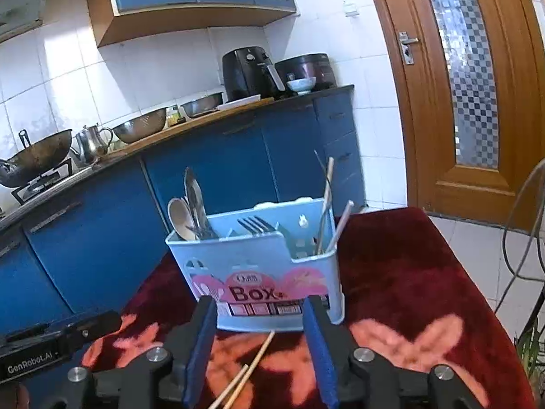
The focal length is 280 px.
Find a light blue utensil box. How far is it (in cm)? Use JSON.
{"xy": [258, 278], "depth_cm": 29.5}
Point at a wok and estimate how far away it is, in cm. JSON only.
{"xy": [35, 166], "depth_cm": 61.7}
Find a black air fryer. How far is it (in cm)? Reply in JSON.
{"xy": [248, 70], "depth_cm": 112.2}
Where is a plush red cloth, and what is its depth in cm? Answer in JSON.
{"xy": [414, 305], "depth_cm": 30.1}
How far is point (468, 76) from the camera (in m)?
0.890
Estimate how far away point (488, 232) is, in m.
1.124
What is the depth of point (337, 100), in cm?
132.5
